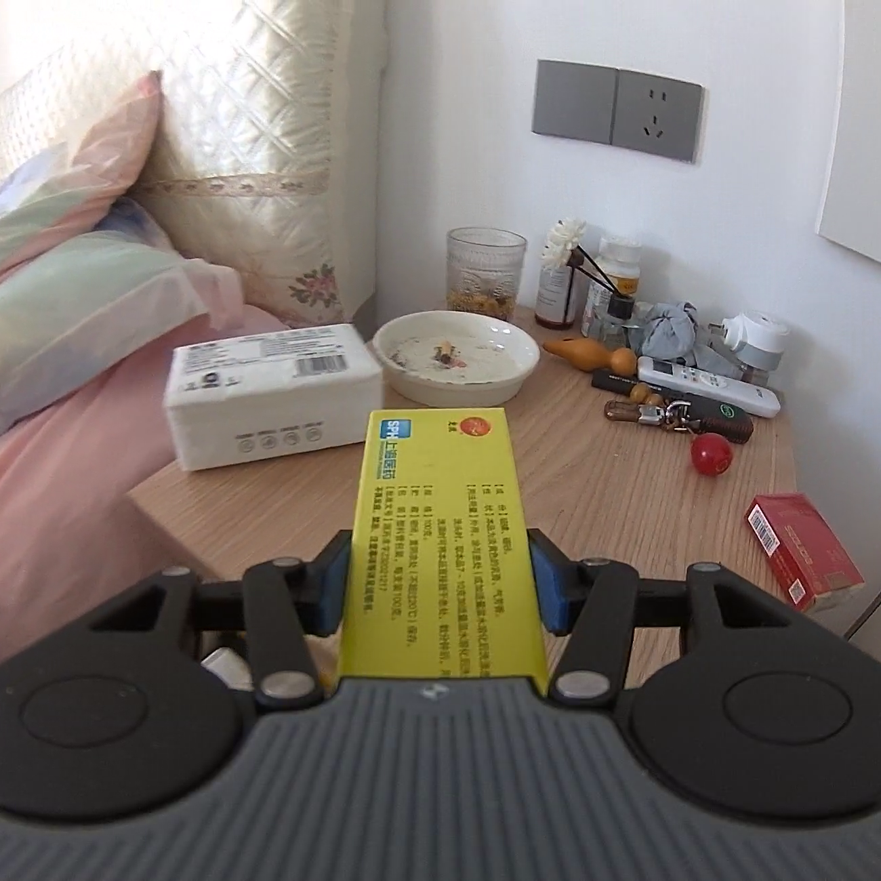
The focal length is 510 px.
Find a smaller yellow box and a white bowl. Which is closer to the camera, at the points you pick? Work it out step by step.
Smaller yellow box: at (441, 598), depth ≈ 11.3 cm
White bowl: at (426, 390), depth ≈ 36.8 cm
Compare the depths: 11.3 < 36.8
Closer: smaller yellow box
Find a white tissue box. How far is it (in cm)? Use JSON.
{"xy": [264, 396], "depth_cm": 28.6}
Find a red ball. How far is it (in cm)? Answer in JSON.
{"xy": [712, 454], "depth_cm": 31.5}
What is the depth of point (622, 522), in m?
0.285
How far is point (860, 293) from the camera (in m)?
0.369
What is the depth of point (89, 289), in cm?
35.9
